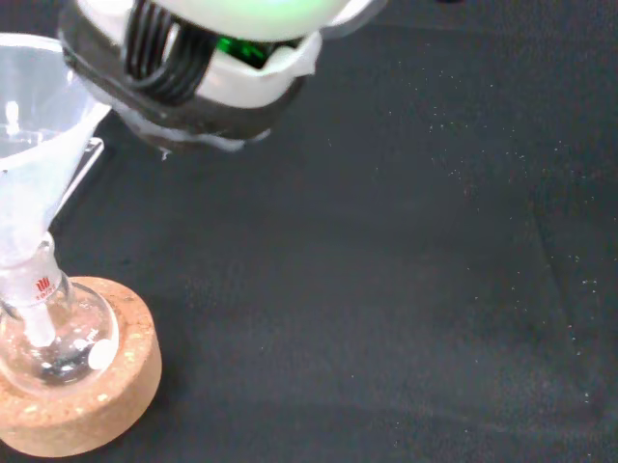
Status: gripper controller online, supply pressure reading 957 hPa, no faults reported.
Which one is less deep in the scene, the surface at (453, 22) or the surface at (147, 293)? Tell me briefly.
Closer: the surface at (147, 293)
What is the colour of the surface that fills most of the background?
Black or very dark grey
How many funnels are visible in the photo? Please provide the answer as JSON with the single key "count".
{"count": 1}
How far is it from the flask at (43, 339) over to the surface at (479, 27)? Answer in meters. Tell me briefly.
Roughly 0.486 metres in a straight line.
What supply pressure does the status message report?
The reported supply pressure is 957 hPa.
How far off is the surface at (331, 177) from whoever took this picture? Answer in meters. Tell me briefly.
0.394 metres from the camera.
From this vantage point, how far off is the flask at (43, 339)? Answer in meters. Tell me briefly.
I'd say 0.233 metres.
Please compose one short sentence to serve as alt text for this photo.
A funnel rests in a round-bottomed glass flask on a cork ring, with part of a gripper above a dark surface.
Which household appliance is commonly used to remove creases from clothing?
An iron
